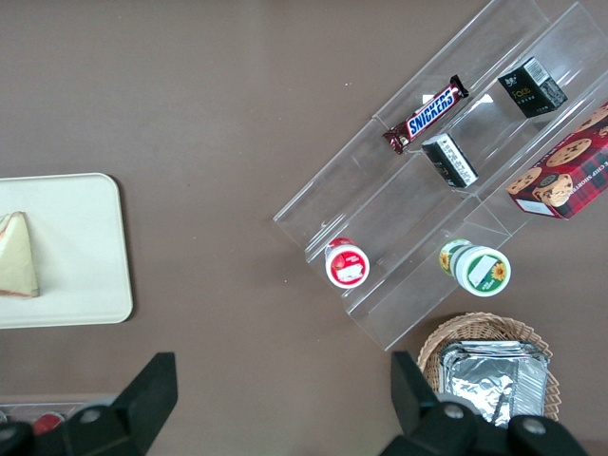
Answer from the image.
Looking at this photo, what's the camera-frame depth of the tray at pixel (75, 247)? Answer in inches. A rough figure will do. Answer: 25 inches
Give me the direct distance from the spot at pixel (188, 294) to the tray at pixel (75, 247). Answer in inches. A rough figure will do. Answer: 8 inches
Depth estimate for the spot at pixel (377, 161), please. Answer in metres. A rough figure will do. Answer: 0.61 metres
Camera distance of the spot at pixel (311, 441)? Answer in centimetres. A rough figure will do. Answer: 68 centimetres
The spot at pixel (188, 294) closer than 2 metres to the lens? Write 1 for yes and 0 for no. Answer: 1
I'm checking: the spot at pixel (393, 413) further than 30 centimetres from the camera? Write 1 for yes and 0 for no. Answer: 1
